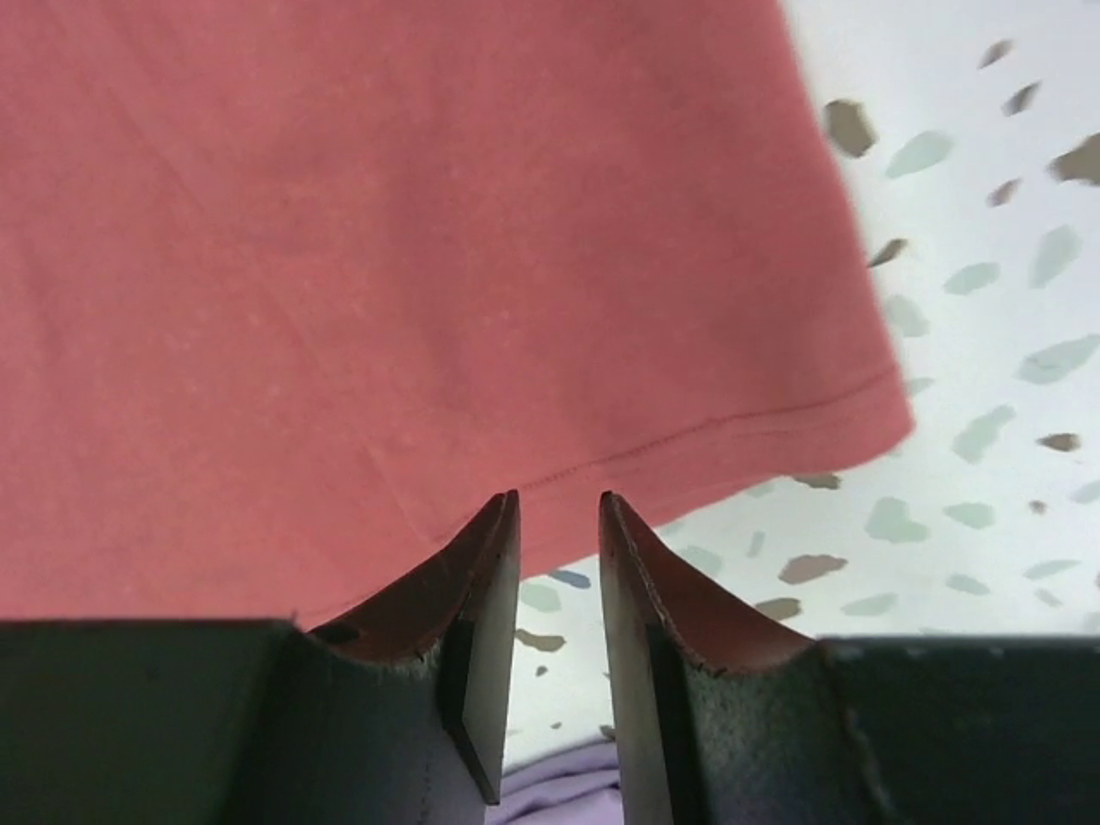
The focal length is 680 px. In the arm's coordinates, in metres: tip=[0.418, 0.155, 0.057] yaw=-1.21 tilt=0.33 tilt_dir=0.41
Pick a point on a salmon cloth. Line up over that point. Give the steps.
Salmon cloth: pixel (356, 267)
Spot straight below the gripper: (561, 403)
Gap right in the image ≈ -0.052 m
Gap up in the image ≈ 0.039 m
Image right, in the arm's axes = (cos(yaw), sin(yaw)) = (cos(-1.21), sin(-1.21)) = (0.353, -0.936)
Image up, in the arm's axes = (-sin(yaw), cos(yaw)) = (0.936, 0.353)
Move = gap right × image right + gap up × image up = -0.052 × (0.353, -0.936) + 0.039 × (0.936, 0.353) = (0.018, 0.062) m
Goal = tip + move = (0.418, 0.155) + (0.018, 0.062) = (0.436, 0.217) m
Distance to move = √(0.018² + 0.062²) = 0.065 m
Lined up before the move (within 0.02 m)? 0.065 ≥ 0.02, so no
